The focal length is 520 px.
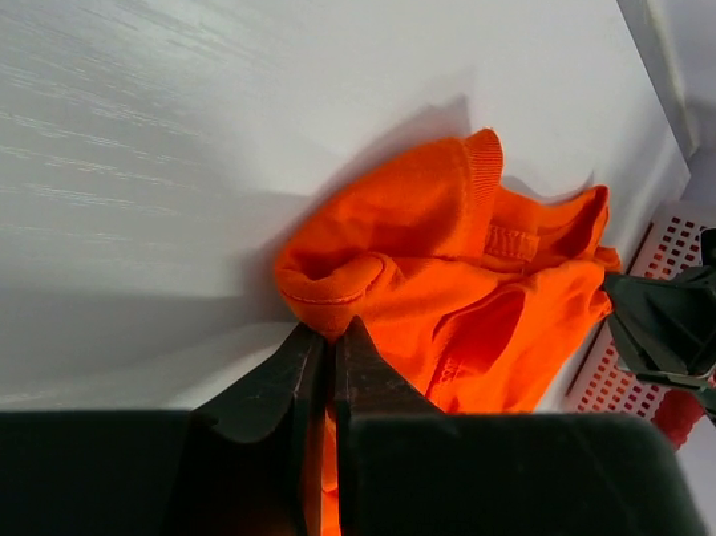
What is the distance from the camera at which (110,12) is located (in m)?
0.08

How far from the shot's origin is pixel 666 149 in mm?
464

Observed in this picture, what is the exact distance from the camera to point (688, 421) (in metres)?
0.50

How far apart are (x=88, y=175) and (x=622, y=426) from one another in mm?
84

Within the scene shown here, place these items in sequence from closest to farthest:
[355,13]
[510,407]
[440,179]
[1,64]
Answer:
[1,64] → [355,13] → [440,179] → [510,407]

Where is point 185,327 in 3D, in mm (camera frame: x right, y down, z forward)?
(-39, 13, 115)

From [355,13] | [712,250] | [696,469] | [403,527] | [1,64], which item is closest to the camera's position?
[403,527]

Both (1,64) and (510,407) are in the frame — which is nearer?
(1,64)

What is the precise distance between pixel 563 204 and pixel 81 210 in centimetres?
25.4

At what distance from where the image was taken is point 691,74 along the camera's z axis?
1.413ft

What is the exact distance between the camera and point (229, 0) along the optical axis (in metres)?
0.09

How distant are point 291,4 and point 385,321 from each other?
3.52 inches

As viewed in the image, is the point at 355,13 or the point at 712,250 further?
the point at 712,250

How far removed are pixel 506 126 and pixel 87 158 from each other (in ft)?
0.51

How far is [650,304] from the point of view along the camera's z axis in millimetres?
345

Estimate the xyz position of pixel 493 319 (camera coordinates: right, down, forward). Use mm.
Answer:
(55, 21, 210)

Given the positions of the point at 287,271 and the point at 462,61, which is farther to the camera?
the point at 462,61

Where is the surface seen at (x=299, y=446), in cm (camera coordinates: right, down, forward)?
(-0.9, 2.7, 7.7)

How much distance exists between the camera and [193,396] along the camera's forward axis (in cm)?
12.7

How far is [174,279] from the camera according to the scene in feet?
0.35

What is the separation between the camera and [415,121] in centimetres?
15.0

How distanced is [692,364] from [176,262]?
13.68 inches
